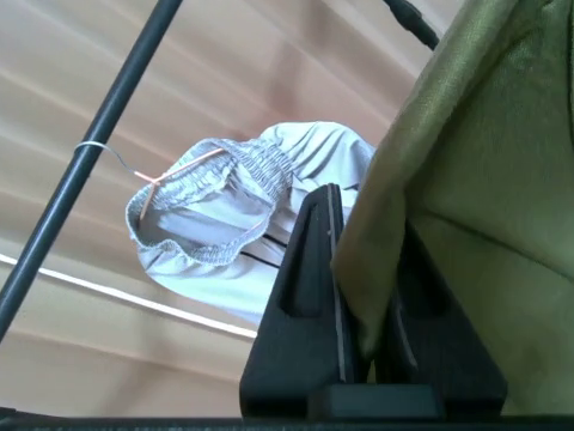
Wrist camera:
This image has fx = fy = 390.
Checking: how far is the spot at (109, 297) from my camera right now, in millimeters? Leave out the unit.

738

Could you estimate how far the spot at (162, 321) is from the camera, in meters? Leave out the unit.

0.794

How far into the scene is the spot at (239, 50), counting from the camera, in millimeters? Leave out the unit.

837

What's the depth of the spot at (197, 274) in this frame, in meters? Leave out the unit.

0.604

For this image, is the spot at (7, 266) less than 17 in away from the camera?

No

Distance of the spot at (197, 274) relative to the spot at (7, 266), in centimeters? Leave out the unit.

32.0

